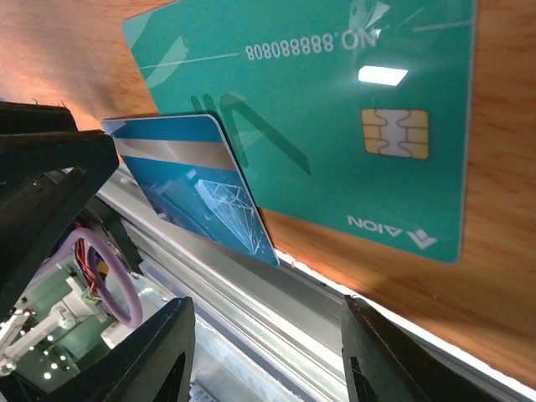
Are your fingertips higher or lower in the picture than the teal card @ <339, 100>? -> The fingertips are lower in the picture.
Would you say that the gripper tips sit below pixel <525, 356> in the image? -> No.
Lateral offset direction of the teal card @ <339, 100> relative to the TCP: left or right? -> I'm going with right.
